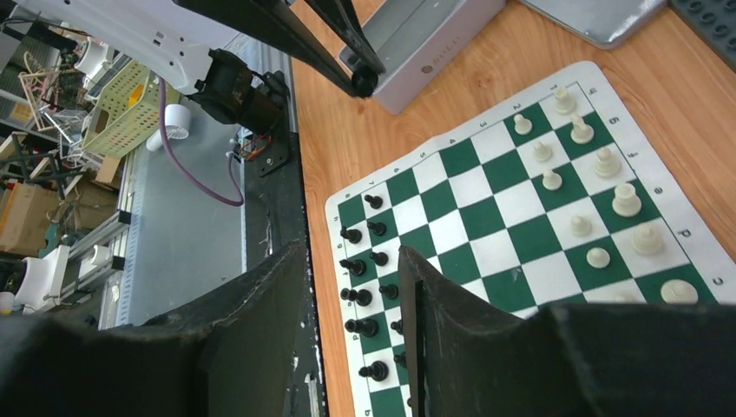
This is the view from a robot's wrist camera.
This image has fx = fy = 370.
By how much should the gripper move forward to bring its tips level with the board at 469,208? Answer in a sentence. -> Only counting the approach direction, the board at 469,208 is forward of the fingertip plane by 15.9 centimeters.
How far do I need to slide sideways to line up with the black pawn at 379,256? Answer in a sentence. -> The off-center distance of the black pawn at 379,256 from the gripper centerline is 2.3 centimeters to the right.
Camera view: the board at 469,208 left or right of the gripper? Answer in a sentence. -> To bring the tool in line with the board at 469,208, nudge it right.
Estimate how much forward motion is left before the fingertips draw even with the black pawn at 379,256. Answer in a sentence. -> The along-axis distance from the fingertips to the black pawn at 379,256 works out to 14.1 centimeters.
